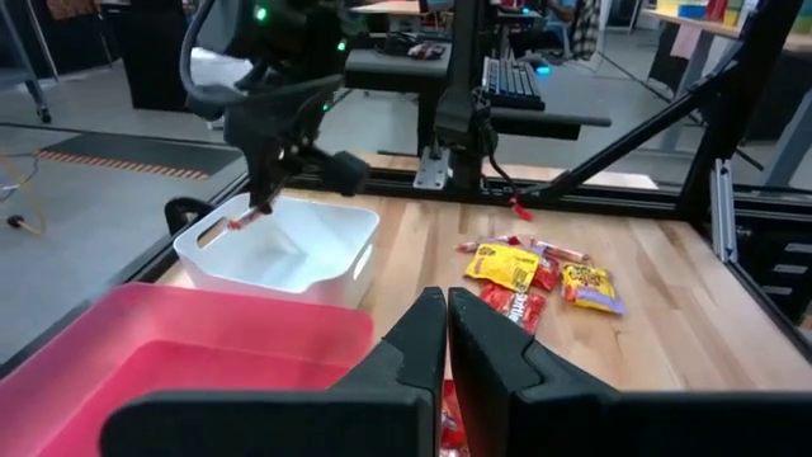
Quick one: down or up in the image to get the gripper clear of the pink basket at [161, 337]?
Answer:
up
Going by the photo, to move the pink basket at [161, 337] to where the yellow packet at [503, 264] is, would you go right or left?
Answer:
right
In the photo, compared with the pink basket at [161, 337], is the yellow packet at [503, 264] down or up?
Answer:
up
